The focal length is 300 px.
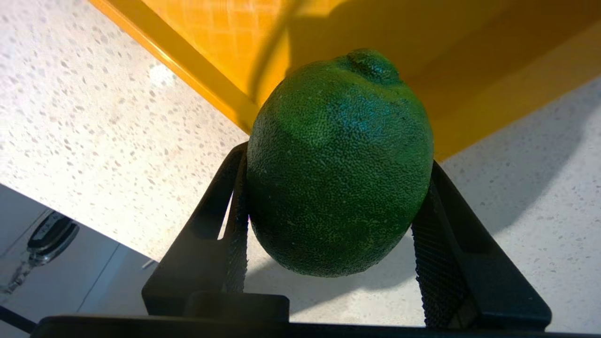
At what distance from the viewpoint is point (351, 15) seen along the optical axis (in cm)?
13.9

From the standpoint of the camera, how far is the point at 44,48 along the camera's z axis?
0.156 meters

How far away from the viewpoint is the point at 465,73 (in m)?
0.138

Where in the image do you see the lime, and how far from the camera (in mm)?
(338, 164), 79 mm

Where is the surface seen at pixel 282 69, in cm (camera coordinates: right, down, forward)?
(-0.9, -5.2, 15.6)

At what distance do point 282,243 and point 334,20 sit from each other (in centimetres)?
10.4

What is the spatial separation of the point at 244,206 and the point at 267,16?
9.2 cm

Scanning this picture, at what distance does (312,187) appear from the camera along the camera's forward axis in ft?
0.271

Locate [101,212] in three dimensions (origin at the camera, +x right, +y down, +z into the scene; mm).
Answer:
(-158, 34, 240)

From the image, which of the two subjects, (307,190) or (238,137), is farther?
(238,137)

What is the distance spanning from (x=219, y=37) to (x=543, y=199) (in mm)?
232

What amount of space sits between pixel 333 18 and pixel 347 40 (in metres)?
0.012

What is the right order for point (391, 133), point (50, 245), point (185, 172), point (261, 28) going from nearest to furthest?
point (391, 133)
point (261, 28)
point (185, 172)
point (50, 245)

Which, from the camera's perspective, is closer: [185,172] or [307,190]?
[307,190]

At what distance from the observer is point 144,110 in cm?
17.9

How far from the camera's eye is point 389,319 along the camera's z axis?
1.082 ft

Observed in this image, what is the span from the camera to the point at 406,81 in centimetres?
15.7

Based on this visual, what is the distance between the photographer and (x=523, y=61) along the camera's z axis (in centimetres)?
12.5
